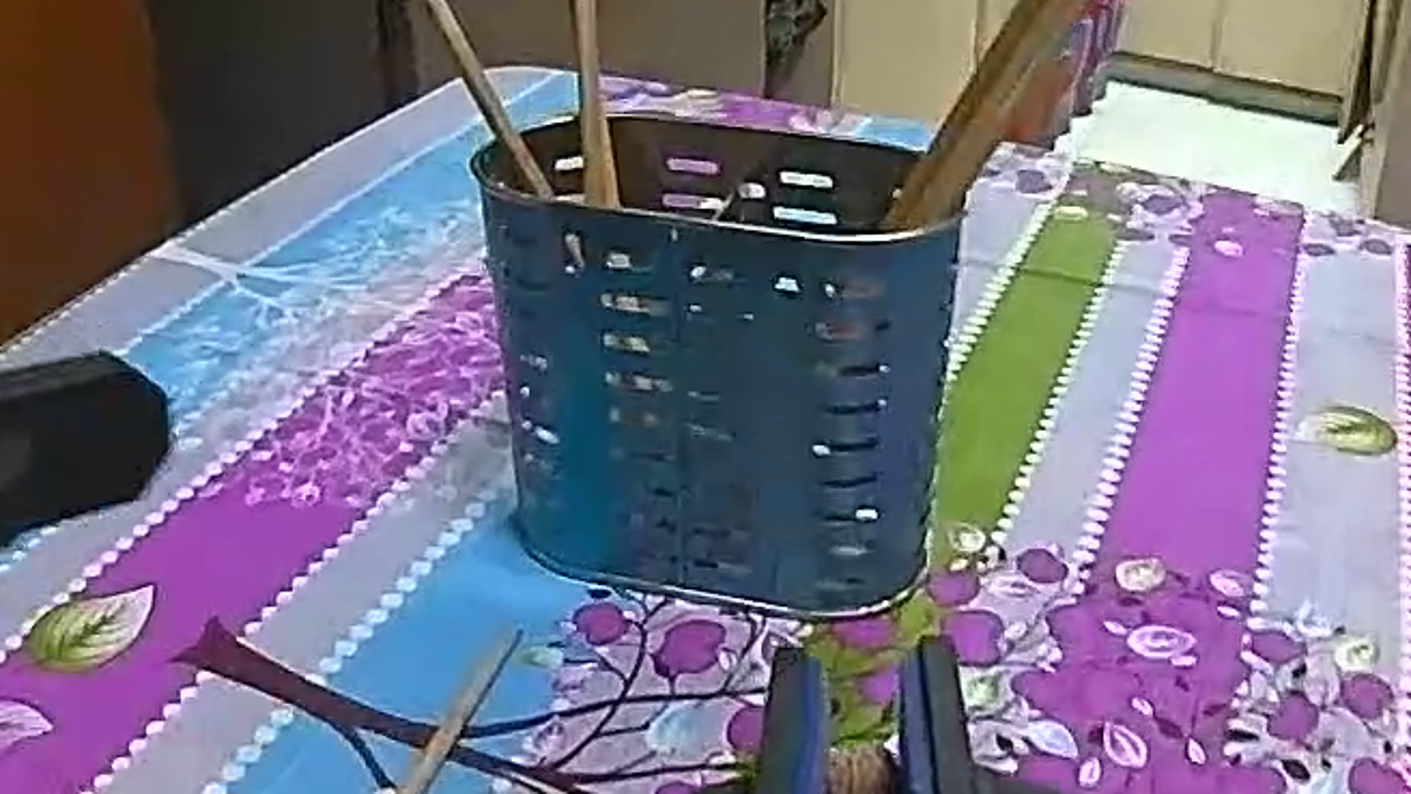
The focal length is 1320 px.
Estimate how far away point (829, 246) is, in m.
0.361
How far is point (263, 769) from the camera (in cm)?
35.9
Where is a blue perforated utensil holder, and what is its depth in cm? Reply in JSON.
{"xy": [730, 356], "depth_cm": 38.7}
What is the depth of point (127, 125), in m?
1.032
